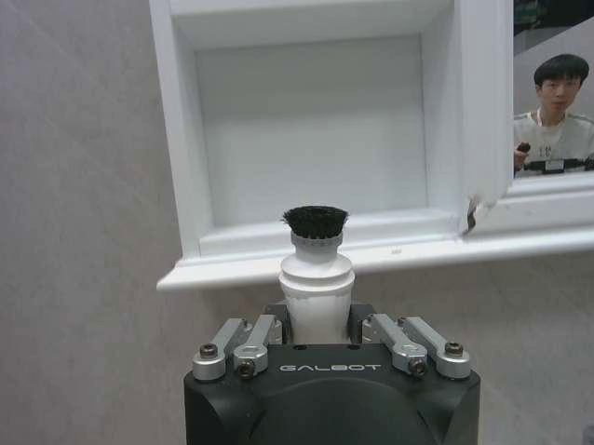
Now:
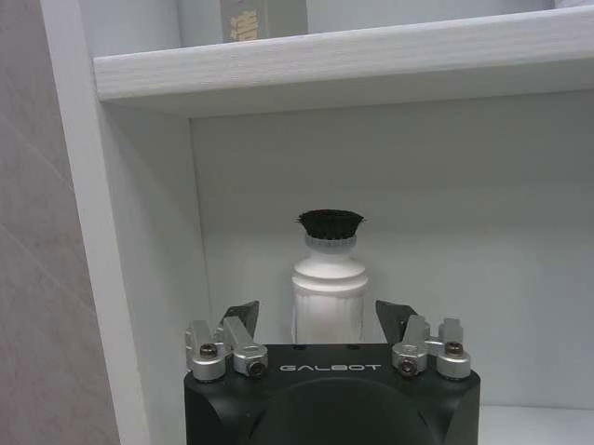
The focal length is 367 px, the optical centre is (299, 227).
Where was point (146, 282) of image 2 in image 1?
[190, 116]
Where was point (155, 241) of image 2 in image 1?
[192, 99]
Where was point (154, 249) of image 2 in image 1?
[192, 102]
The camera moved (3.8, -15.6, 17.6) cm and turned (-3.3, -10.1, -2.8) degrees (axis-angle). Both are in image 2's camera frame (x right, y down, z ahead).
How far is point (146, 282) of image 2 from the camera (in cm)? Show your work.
Match in image 1: (190, 116)
Lens distortion: small
Without the rotation = (190, 116) rotated by (3.3, 10.1, 2.8) degrees = (262, 93)
Parallax in y = 93 − 282 = -189 px
Pixels from centre = 93 − 227 = -134 px
Depth = (focal length × move down − pixels from centre × move ahead) ÷ parallax = (367 × (-15.6) − (-134) × 17.6) ÷ (-189) = (-5725.2 − (-2358.4)) ÷ (-189) = -3366.8 ÷ (-189) = 17.8 cm
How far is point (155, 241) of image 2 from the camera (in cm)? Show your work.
Match in image 1: (192, 99)
Lens distortion: small
Without the rotation = (192, 99) rotated by (3.3, 10.1, 2.8) degrees = (265, 76)
Parallax in y = 76 − 241 = -165 px
Pixels from centre = 76 − 227 = -151 px
Depth = (focal length × move down − pixels from centre × move ahead) ÷ parallax = (367 × (-15.6) − (-151) × 17.6) ÷ (-165) = (-5725.2 − (-2657.6)) ÷ (-165) = -3067.6 ÷ (-165) = 18.6 cm
